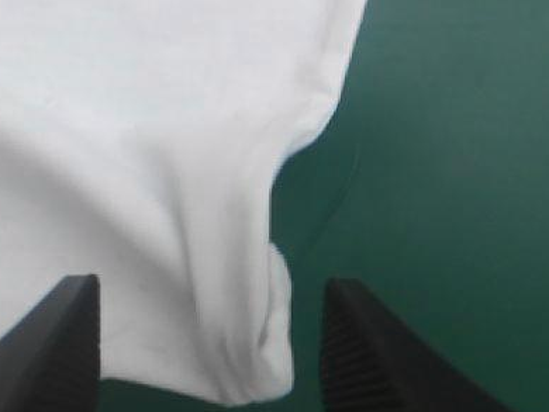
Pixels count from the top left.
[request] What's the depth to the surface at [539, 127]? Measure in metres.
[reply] 0.200 m
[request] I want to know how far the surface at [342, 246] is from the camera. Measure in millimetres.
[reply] 210 mm
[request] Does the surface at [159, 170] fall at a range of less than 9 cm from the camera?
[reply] no
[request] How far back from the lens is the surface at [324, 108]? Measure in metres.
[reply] 0.196 m
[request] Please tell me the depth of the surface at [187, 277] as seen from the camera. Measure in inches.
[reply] 8.1 in
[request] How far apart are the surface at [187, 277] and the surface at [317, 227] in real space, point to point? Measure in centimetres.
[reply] 4.1 cm
